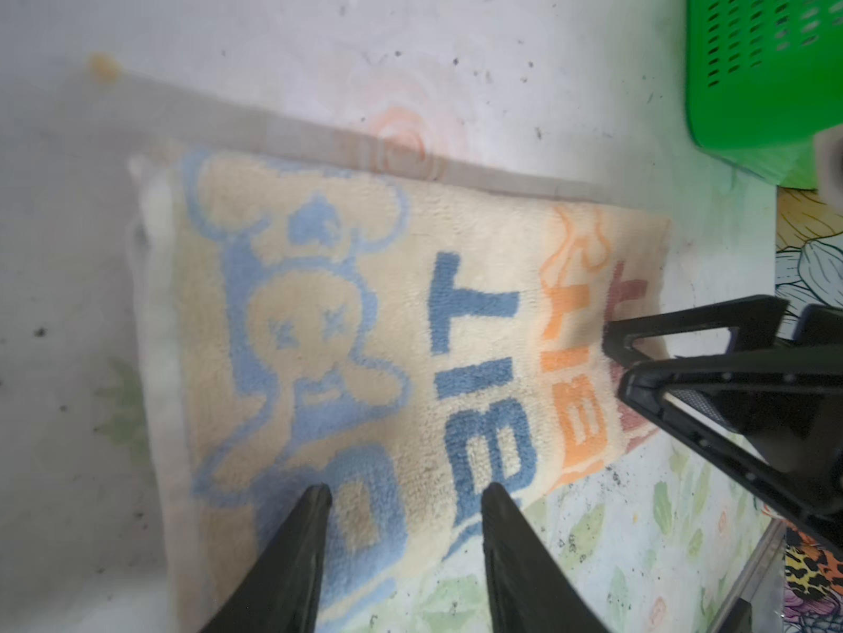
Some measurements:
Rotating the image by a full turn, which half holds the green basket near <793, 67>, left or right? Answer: right
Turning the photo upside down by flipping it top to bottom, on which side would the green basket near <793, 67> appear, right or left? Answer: right
